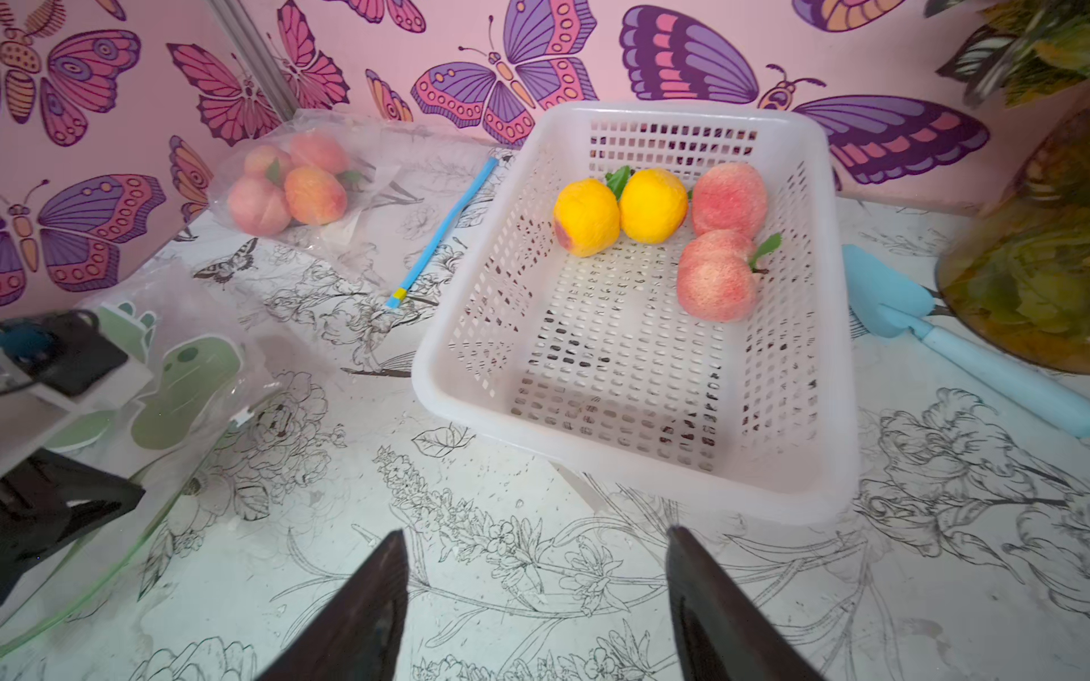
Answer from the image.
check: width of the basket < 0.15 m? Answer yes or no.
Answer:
no
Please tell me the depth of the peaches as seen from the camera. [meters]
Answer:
0.317 m
